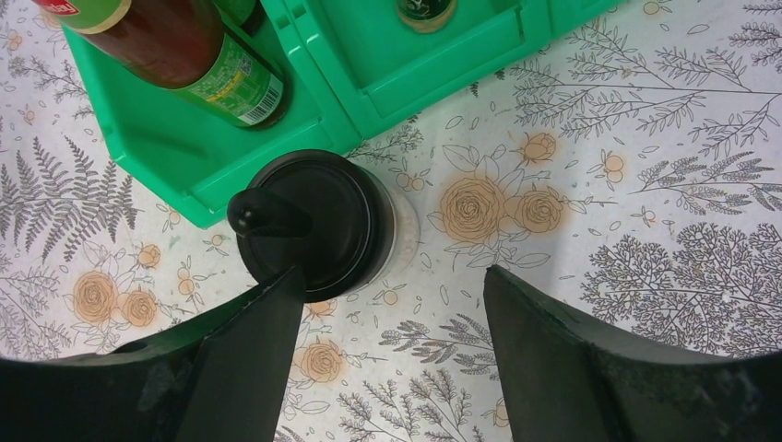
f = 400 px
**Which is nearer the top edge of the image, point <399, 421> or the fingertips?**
The fingertips are nearer the top of the image than point <399, 421>.

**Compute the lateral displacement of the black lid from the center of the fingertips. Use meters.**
0.025 m to the left.

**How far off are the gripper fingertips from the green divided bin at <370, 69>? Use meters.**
It's 0.172 m.

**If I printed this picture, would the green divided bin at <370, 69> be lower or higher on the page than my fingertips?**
In the picture, the green divided bin at <370, 69> appears higher than the fingertips.

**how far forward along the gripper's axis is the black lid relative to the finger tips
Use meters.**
Looks like 0.012 m.

